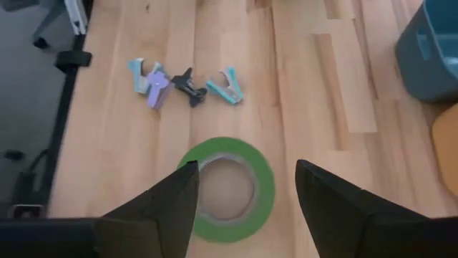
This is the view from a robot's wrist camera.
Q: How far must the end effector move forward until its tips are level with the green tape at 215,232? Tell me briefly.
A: The axial distance from the jaws to the green tape at 215,232 is 10.2cm.
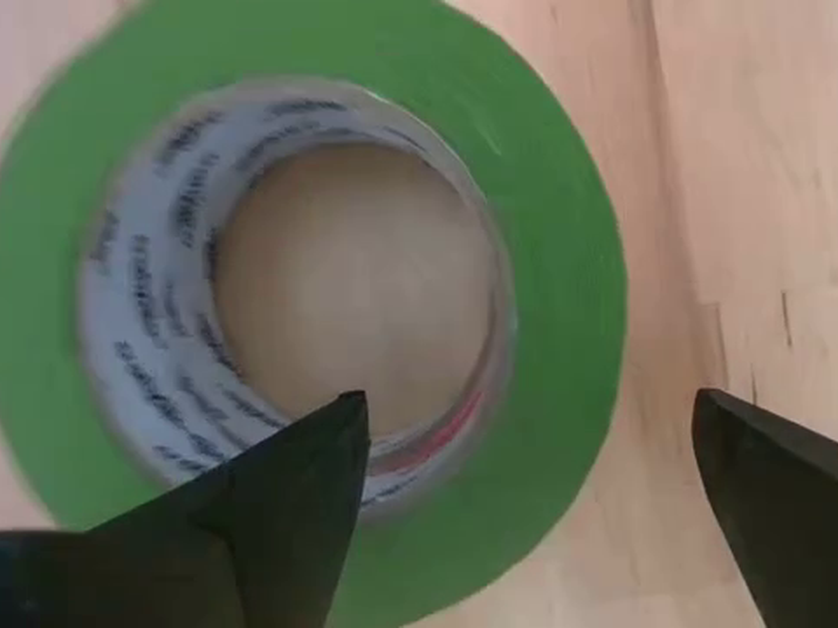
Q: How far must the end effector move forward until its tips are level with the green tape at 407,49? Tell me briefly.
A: The axial distance from the jaws to the green tape at 407,49 is 0.9cm.
